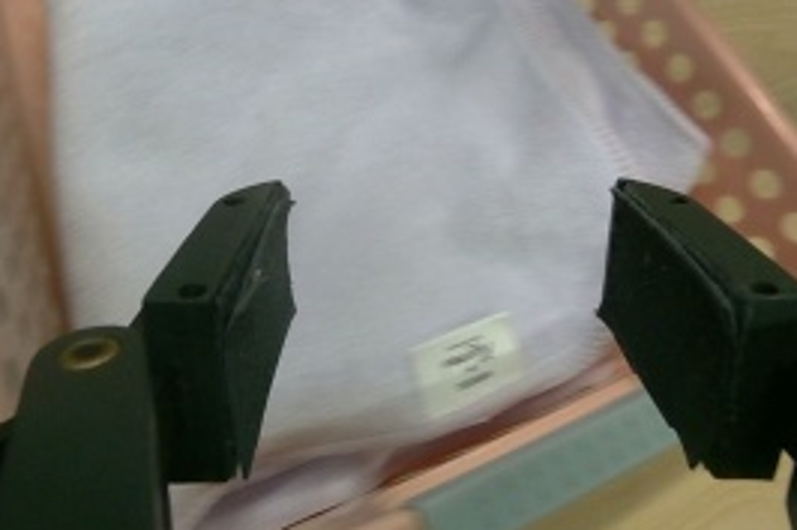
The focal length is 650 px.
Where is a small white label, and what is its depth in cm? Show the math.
Pixel: (465, 360)
Edges: (451, 333), (483, 398)
Size in the image = sqrt((483 - 451)^2 + (398 - 333)^2) = 72 px
Actual size: about 1.8 cm
Depth = focal length * actual size / size in the image = 650 * 1.8 / 72 = 16.2 cm
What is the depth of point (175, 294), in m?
0.069
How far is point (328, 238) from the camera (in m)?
0.181
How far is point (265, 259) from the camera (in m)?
0.086
